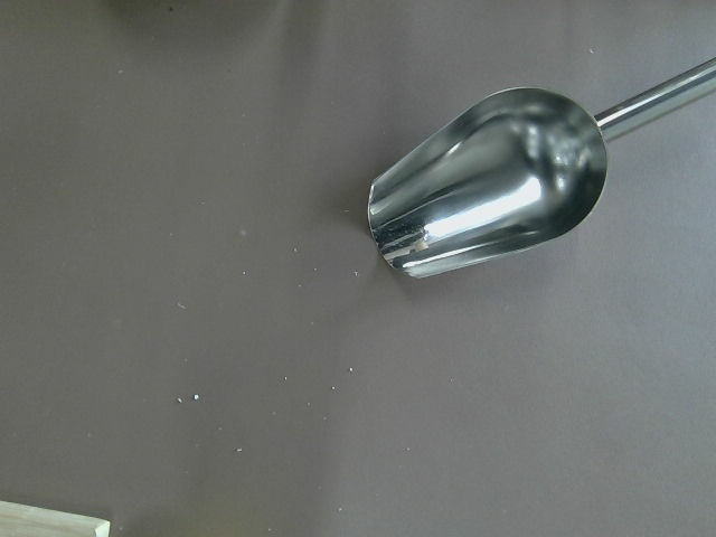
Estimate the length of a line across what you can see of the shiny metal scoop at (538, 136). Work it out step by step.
True size ≈ 9.0 cm
Edges: (520, 88), (574, 227)
Size in the image = √((574 - 520)² + (227 - 88)²) = 149 px
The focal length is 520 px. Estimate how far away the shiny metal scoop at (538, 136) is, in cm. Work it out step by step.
Distance from the camera = focal length · true size / size in the image = 520 · 9.0 / 149 = 31.4 cm
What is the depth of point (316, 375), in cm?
33.6
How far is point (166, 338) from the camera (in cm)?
34.3
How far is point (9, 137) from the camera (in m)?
0.365
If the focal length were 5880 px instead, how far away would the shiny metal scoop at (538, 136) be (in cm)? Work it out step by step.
Distance from the camera = focal length · true size / size in the image = 5880 · 9.0 / 149 = 355.2 cm
